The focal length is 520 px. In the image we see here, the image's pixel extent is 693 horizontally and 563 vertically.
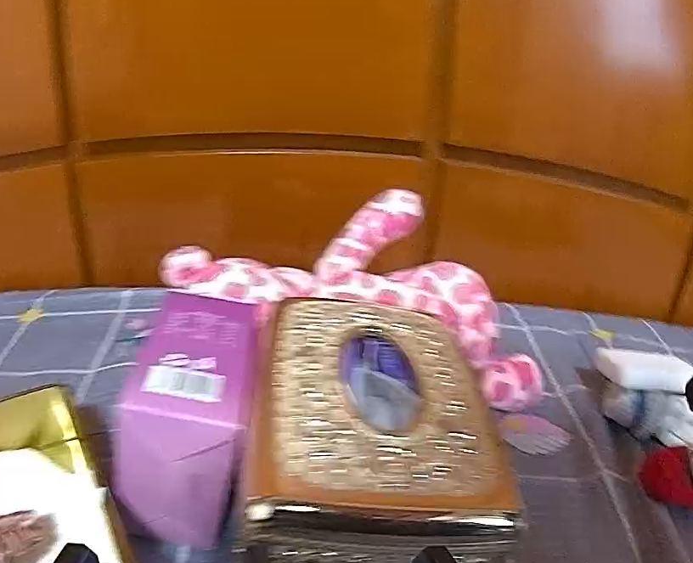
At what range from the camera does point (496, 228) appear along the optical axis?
0.585 m

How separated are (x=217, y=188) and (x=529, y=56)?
363 mm

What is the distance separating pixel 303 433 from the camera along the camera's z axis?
20.4 cm

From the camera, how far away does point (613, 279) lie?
621mm

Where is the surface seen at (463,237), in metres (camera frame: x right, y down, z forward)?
(0.133, -0.054, 0.587)

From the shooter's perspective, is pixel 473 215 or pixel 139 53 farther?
pixel 473 215

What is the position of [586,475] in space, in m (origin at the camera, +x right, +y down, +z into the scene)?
(0.189, 0.134, 0.350)

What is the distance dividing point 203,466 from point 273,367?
59mm

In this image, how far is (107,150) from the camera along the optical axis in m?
0.510

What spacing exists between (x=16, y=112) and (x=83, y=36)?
113 millimetres

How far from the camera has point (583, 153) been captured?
55.0cm

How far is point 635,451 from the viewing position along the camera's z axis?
383 millimetres

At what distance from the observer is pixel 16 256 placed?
538mm

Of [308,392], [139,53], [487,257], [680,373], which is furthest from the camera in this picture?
[487,257]

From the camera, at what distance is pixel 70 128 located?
0.491m

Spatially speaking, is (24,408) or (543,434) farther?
(543,434)

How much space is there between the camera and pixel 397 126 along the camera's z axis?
527 millimetres

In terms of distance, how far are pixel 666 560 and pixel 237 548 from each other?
29.9 cm

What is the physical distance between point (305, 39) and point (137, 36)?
0.164 m

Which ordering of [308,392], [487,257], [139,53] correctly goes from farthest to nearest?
[487,257], [139,53], [308,392]

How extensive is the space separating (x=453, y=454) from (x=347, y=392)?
5.6 centimetres

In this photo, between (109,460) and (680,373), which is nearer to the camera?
(109,460)

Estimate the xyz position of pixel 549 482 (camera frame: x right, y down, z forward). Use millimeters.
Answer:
(153, 135, 340)
